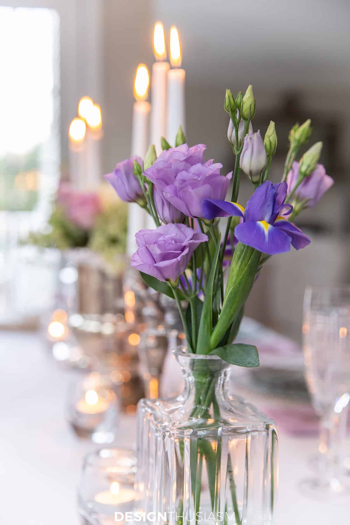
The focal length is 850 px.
Seen from the camera, of the glass votive holder at pixel 94,408 and the green leaf at pixel 208,306 the further one is the glass votive holder.
The estimated width of the glass votive holder at pixel 94,408 is 64 millimetres.
Of the tealight candle at pixel 115,495 and the purple iris flower at pixel 261,219, the one with the larger depth is the tealight candle.
The green stem at pixel 182,317 sits 709 millimetres from the camera.
From the image, the width of the flower arrangement at pixel 202,213 is estimated at 215 millimetres.
Taking its longest dimension, the tealight candle at pixel 115,495 measures about 39 millimetres.
